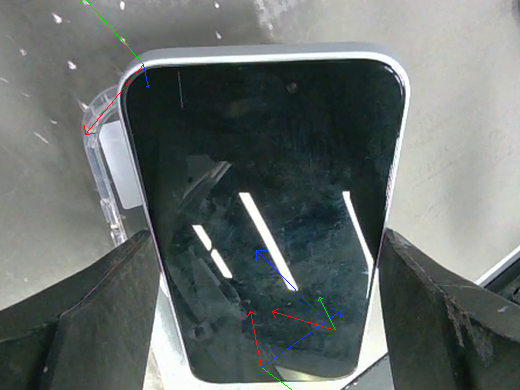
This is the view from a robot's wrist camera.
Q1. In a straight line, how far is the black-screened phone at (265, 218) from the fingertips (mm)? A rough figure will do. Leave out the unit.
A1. 20

